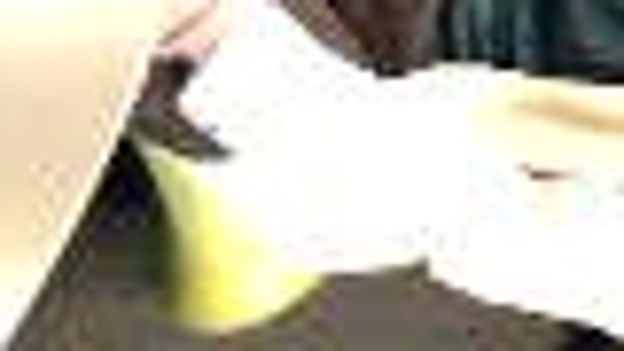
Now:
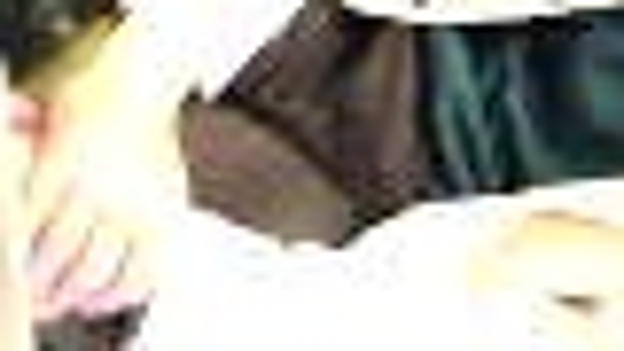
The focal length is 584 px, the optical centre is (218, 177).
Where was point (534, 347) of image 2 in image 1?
[500, 198]
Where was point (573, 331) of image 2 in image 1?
[530, 198]
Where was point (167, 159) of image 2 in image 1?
out of view
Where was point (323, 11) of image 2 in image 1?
out of view
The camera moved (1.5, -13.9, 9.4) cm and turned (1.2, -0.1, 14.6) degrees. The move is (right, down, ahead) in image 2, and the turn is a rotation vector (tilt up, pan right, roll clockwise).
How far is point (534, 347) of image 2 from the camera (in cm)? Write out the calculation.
Same point in image 1: (500, 198)
Lens distortion: too large to triangulate
Depth by eye ~ 30.8 cm
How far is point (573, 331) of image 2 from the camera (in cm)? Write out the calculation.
Same point in image 1: (530, 198)
Lens distortion: too large to triangulate
Depth by eye ~ 31.8 cm
